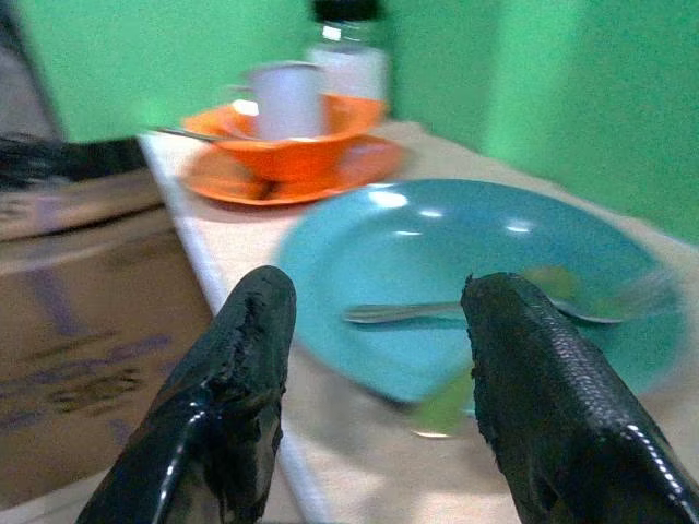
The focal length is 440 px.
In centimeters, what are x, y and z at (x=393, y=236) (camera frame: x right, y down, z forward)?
(3.0, -1.4, 31.0)

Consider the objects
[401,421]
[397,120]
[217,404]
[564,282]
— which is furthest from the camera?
[397,120]

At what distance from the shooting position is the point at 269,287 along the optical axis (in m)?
0.089

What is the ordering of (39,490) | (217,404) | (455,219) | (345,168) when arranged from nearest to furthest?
(217,404), (455,219), (345,168), (39,490)

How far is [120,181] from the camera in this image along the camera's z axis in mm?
870

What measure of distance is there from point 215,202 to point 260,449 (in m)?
0.337

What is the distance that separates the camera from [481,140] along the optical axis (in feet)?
1.498

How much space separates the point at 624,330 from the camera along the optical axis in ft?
0.686

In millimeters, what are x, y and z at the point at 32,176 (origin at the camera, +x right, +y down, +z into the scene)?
(-650, -164, 902)

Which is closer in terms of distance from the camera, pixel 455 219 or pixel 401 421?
pixel 401 421

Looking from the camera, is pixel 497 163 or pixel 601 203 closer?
pixel 601 203

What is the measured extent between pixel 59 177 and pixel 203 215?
718 mm

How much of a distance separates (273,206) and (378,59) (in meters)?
0.269

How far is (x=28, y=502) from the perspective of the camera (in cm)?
85.4

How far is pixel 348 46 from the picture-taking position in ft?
1.687

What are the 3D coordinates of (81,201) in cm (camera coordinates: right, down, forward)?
(-50.3, -10.3, 82.6)

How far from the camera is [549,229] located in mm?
287

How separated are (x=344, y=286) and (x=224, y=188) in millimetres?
183

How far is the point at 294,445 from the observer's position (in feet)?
0.609

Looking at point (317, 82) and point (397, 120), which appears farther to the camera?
point (397, 120)

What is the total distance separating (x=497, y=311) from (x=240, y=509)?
0.054 metres

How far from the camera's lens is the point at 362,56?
0.518 metres
